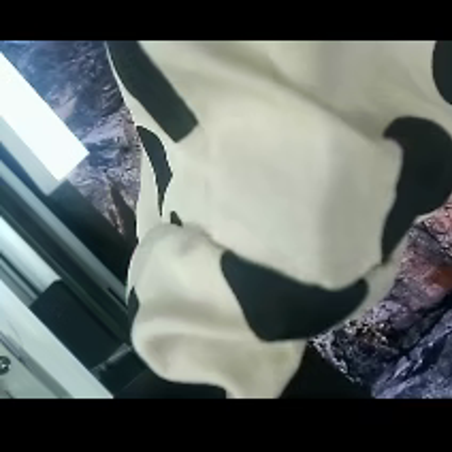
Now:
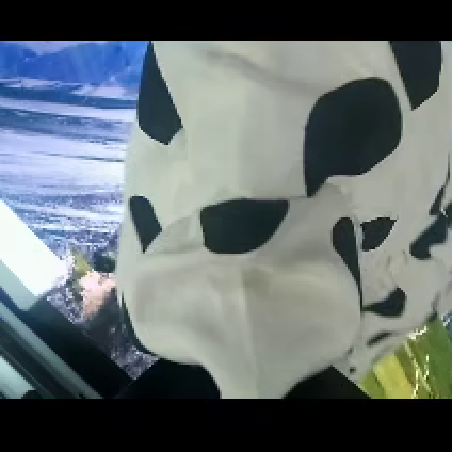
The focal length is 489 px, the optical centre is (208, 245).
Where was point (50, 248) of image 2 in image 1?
[75, 133]
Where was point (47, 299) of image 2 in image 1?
[72, 191]
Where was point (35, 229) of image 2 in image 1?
[58, 110]
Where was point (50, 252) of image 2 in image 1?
[75, 138]
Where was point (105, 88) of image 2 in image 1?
out of view
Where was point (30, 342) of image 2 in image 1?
[54, 235]
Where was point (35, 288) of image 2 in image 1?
[58, 178]
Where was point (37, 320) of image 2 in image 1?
[61, 213]
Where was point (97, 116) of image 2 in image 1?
out of view
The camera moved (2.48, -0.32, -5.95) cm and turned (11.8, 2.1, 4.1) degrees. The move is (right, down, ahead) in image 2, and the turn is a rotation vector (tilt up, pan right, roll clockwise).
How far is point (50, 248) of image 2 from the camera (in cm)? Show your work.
In image 1: (75, 133)
Lens distortion: small
With the camera's turn undone = (75, 133) rotated by (-11.8, -2.1, -4.1) degrees = (55, 245)
Shift in x = 55 - 50 = 5 px, too small to triangulate
Depth ~ 61.1 cm
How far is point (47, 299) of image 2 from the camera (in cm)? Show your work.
In image 1: (72, 191)
Lens distortion: small
With the camera's turn undone = (72, 191) rotated by (-11.8, -2.1, -4.1) degrees = (52, 303)
Shift in x = 52 - 47 = 5 px, too small to triangulate
Depth ~ 60.0 cm
